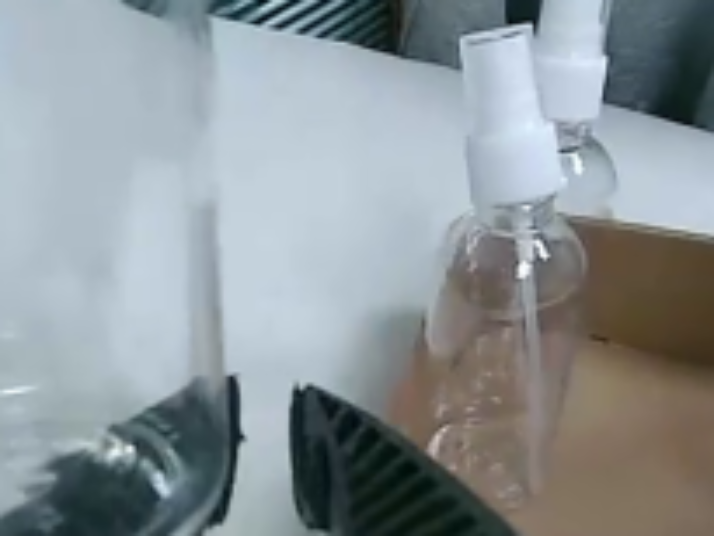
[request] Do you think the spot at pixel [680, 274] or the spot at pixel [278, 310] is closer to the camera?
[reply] the spot at pixel [680, 274]
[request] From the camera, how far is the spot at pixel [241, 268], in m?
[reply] ~0.441 meters
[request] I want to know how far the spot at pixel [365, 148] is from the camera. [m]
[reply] ~0.546 meters
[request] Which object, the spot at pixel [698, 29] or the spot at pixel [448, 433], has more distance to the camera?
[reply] the spot at pixel [698, 29]
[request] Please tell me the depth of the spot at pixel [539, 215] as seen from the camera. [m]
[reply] ~0.251 meters
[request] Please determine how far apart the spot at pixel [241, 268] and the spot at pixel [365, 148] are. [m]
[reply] ~0.140 meters
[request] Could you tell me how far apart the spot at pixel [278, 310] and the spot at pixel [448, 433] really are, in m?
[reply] ~0.146 meters
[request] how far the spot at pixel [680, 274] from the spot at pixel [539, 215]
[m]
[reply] ~0.110 meters
